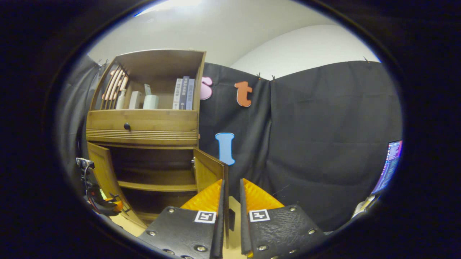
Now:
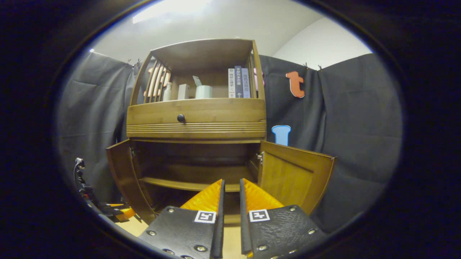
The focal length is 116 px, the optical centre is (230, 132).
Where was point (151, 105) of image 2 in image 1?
[105, 112]
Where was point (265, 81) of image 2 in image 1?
[213, 91]
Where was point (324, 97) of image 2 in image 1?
[271, 106]
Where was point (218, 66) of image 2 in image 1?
[171, 74]
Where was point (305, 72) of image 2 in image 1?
[256, 82]
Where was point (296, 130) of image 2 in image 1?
[239, 137]
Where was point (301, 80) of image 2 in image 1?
[249, 90]
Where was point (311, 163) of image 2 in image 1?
[216, 167]
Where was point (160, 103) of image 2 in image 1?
[112, 111]
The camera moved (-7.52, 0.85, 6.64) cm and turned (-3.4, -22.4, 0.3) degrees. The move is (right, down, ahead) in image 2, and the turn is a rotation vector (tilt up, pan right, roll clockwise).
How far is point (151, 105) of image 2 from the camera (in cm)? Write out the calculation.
In image 1: (105, 112)
Lens distortion: too large to triangulate
Depth by eye ≈ 35.5 cm
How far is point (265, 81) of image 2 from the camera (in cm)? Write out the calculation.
In image 1: (213, 91)
Lens distortion: too large to triangulate
Depth by eye ≈ 86.6 cm
